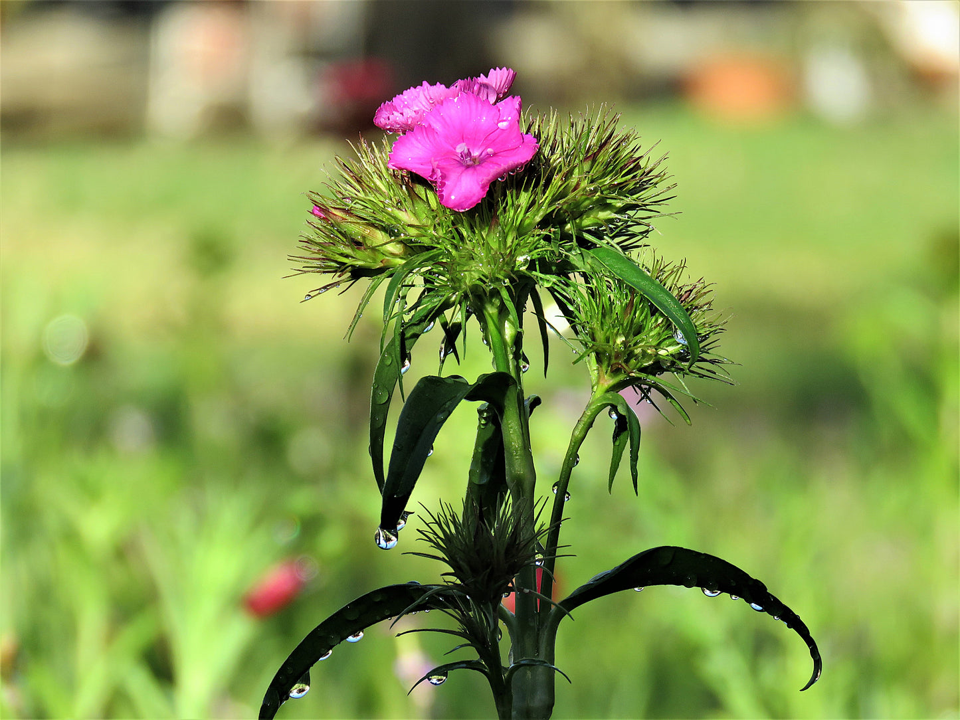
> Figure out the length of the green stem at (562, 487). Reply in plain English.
1.6 inches or so.
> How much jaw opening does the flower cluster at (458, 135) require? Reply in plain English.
1.1 inches wide.
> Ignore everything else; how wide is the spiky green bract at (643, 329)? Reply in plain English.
Probably around 1.2 inches.
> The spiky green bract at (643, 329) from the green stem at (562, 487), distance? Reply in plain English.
Looks like 1.3 inches.
